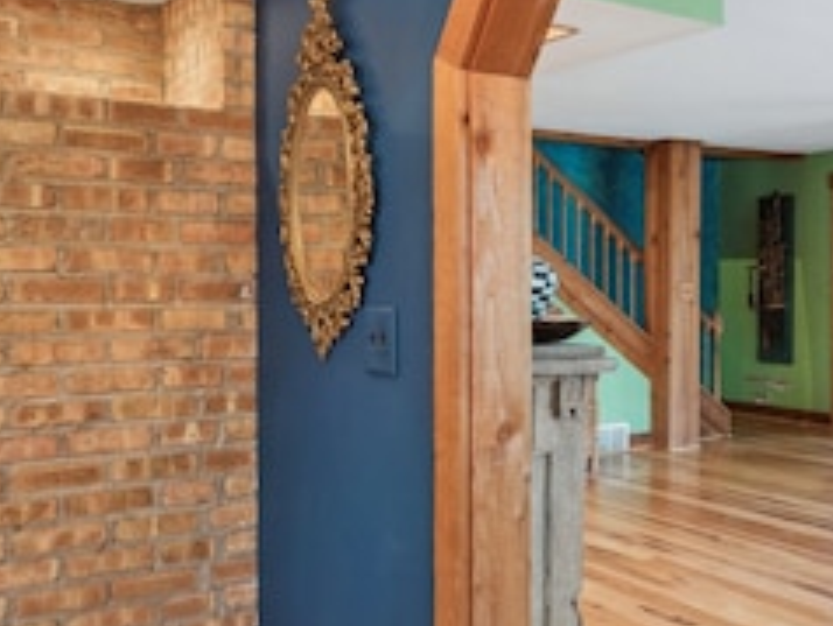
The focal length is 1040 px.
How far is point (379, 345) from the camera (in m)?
2.191
